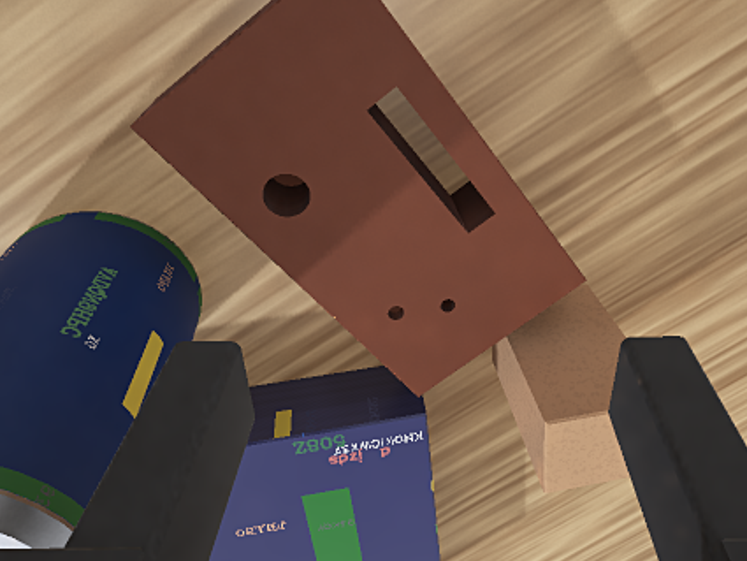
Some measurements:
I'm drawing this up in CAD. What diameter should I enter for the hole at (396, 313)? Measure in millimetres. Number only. 6
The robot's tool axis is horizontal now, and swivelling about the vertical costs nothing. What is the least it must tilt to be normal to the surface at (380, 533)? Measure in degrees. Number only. 90
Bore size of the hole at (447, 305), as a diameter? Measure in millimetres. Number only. 5
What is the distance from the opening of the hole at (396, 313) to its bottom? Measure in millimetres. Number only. 5
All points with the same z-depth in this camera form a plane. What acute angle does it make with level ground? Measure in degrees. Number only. 31
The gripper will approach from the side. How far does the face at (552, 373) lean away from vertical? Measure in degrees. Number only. 0
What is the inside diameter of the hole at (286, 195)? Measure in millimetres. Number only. 14
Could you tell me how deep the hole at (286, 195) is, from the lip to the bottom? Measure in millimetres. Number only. 25
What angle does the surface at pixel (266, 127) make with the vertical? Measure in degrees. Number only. 90
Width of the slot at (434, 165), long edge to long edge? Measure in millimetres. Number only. 11
